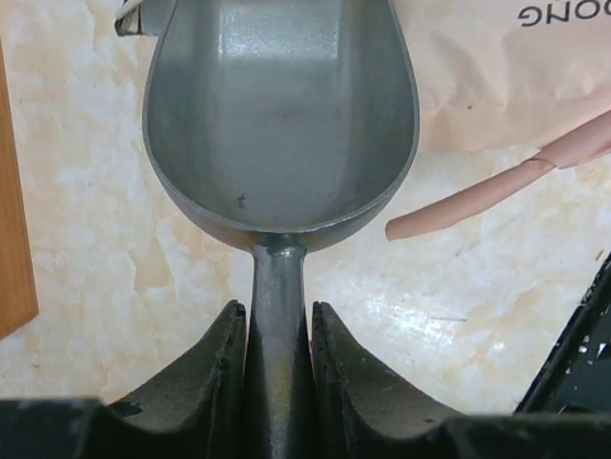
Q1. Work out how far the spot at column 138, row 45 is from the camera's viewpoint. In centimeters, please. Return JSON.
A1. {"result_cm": 27.8}

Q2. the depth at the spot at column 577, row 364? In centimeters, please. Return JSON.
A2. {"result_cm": 28.2}

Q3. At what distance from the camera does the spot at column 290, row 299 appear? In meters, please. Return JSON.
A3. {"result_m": 0.127}

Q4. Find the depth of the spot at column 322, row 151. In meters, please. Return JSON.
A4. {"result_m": 0.173}

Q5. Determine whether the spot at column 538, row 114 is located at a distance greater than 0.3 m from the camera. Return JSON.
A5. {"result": false}

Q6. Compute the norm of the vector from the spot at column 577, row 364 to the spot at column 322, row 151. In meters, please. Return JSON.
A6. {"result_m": 0.211}

